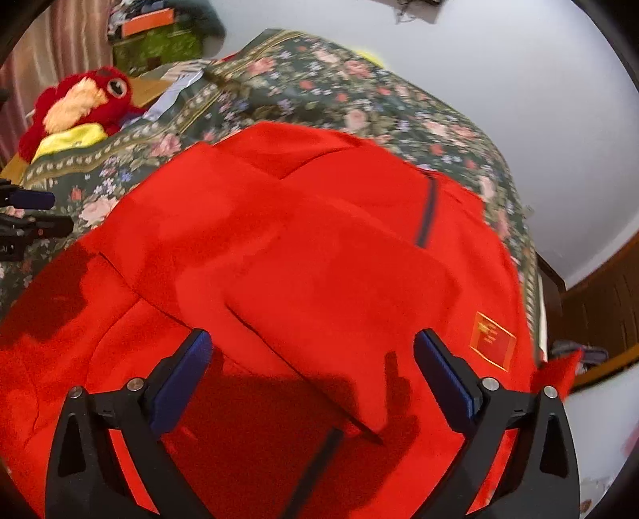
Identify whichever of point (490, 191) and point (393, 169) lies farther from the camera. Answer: point (490, 191)
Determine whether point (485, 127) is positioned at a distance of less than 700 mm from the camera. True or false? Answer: false
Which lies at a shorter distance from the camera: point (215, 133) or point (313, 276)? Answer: point (313, 276)
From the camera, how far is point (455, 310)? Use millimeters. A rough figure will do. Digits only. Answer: 175
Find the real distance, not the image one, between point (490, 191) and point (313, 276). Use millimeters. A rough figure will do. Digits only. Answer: 347
